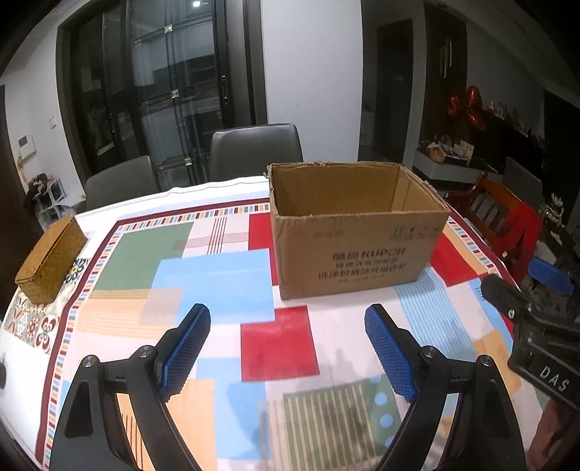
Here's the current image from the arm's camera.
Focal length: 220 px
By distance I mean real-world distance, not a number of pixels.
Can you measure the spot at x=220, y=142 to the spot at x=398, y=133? 258.8 centimeters
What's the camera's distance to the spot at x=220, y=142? 82.5 centimeters
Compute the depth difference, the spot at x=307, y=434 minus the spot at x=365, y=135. -291.3 centimeters
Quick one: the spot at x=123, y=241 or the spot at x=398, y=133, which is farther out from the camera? the spot at x=398, y=133
